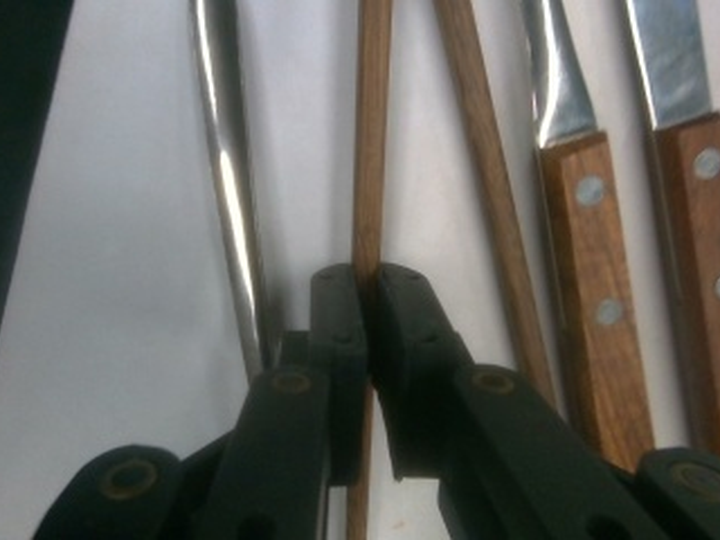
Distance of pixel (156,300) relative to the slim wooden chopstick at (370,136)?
6 centimeters
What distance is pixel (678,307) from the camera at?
12 centimeters
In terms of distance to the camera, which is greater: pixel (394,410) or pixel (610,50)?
pixel (610,50)
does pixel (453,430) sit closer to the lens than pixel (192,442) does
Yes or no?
yes
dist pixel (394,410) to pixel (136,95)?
8 centimeters
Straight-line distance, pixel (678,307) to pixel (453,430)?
8 centimeters
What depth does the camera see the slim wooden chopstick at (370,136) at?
10 centimeters
